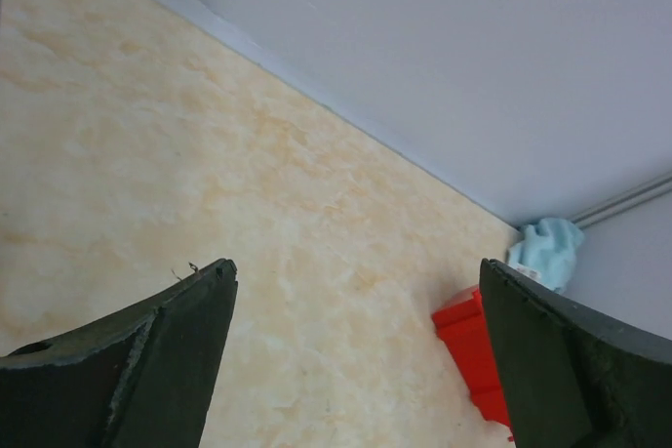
distance from fingertips to the red plastic bin near (x=459, y=320)? (Unit: cm) Answer: about 40 centimeters
